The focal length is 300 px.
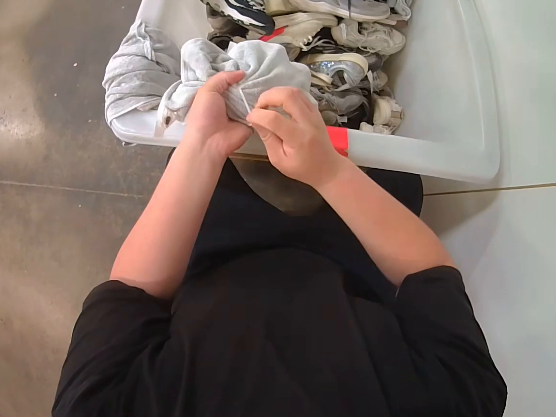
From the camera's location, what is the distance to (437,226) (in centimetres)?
85.1

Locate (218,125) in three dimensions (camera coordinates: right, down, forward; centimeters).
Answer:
(-7.3, -10.4, 35.6)

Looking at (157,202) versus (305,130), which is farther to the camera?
(157,202)

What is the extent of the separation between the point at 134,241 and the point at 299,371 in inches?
10.99

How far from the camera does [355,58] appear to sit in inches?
29.61

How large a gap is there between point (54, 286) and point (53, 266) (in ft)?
0.374

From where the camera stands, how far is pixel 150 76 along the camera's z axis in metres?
0.456

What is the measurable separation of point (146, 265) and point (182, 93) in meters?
0.239

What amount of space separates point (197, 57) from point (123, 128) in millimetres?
210

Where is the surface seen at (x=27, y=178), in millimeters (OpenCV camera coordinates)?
(-1379, -162, 1196)

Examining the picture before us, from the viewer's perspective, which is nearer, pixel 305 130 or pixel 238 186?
pixel 305 130

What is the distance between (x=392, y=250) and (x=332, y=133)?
0.217 m

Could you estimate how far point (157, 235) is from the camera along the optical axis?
36.3 cm

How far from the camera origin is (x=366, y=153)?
48.4cm

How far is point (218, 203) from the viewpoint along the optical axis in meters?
0.647

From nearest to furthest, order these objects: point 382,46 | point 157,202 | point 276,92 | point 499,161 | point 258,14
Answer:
1. point 276,92
2. point 157,202
3. point 499,161
4. point 258,14
5. point 382,46

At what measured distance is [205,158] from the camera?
1.178 ft

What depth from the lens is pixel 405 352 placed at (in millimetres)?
248

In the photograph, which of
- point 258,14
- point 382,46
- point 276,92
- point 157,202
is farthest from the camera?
point 382,46

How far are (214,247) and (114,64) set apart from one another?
0.397 metres

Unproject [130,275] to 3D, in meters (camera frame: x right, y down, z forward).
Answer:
(-0.206, 0.096, 0.374)

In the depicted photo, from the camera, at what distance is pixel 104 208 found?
122.3 centimetres
